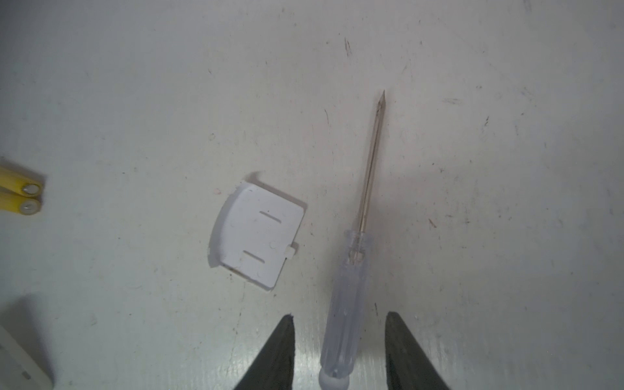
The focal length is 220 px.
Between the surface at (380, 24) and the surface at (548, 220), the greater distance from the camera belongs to the surface at (380, 24).
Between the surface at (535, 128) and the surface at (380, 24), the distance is 10cm.
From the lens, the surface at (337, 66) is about 13cm away.
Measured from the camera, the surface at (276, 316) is 12cm away.
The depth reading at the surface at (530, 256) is 11cm.
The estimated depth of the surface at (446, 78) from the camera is 12cm.
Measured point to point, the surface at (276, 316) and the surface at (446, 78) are 16cm apart.
